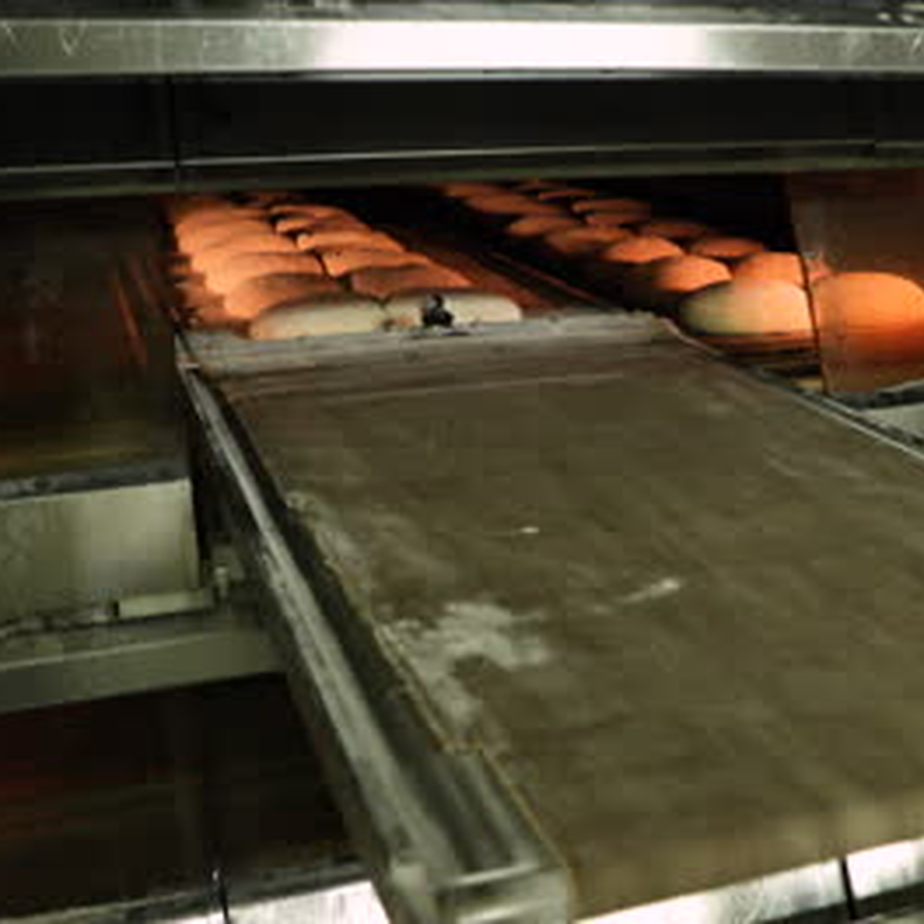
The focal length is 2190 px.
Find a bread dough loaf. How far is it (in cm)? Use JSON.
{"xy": [320, 316], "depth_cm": 297.8}
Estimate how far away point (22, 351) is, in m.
2.597
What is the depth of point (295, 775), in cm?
278.2
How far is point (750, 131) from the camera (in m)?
2.828
